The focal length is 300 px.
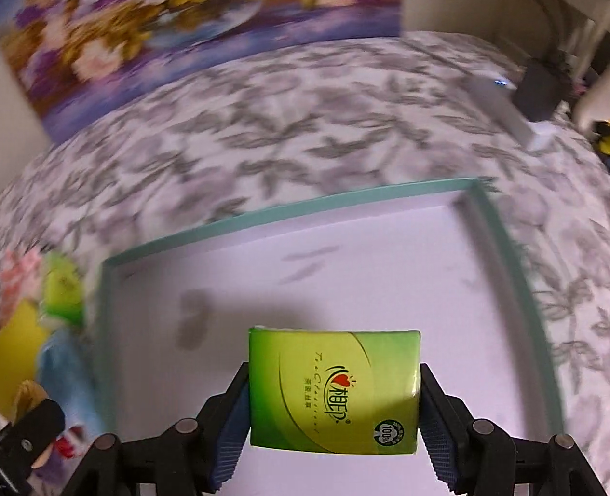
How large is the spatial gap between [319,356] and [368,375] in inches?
0.70

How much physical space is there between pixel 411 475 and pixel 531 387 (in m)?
0.100

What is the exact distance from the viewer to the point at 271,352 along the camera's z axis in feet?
0.321

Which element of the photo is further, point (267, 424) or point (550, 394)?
point (550, 394)

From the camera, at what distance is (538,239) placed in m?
0.192

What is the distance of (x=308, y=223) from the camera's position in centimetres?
20.7

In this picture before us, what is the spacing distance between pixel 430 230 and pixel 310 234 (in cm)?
8.7

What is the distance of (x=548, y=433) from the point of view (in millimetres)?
114

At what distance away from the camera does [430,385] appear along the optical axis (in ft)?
0.281

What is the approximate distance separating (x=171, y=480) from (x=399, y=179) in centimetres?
23.8

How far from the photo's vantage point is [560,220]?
19.8 centimetres

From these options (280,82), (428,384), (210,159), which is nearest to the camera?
(428,384)

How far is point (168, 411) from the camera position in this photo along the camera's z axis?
0.538 feet

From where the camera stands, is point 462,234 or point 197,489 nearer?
point 197,489

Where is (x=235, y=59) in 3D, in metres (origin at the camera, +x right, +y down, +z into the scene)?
(-0.104, -0.275, 0.358)

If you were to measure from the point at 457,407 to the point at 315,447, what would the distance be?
5.0 cm

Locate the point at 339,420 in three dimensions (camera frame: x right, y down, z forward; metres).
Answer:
(0.011, 0.057, 0.087)

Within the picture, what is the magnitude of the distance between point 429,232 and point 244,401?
0.560 feet

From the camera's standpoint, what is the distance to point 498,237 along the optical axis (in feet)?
0.575

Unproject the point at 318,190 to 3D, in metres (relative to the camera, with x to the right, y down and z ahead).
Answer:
(0.010, -0.045, 0.230)

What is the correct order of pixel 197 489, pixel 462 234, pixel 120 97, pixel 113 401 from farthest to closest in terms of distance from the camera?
1. pixel 120 97
2. pixel 462 234
3. pixel 113 401
4. pixel 197 489

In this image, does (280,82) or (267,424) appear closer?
(267,424)

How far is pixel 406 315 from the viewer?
0.176 m
